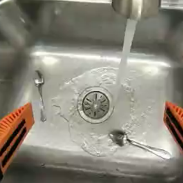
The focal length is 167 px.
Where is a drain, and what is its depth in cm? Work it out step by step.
Position in the image: (96, 104)
Edge pixels: (95, 86), (95, 123)
Size in pixels = 123 - 86 = 37 px
True size ≈ 11.0 cm
Distance = focal length * true size / size in pixels = 167 * 11.0 / 37 = 49.6 cm
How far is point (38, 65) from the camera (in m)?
0.546
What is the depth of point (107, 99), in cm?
52.0
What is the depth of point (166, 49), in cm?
49.0
